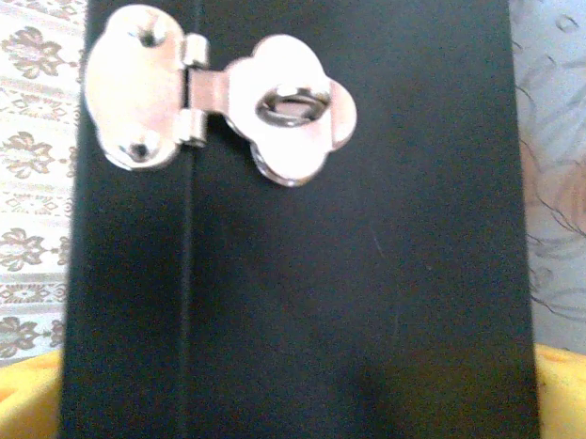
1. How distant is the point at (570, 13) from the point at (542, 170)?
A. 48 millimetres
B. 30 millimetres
A.
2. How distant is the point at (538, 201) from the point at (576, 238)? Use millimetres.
15 millimetres
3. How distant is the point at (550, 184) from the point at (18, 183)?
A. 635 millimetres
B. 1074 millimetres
A.
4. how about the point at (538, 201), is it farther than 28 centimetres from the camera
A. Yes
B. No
B.
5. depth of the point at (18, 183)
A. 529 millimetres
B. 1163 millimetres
A.
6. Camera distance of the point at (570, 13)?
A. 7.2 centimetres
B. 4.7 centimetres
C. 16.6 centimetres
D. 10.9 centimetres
D.
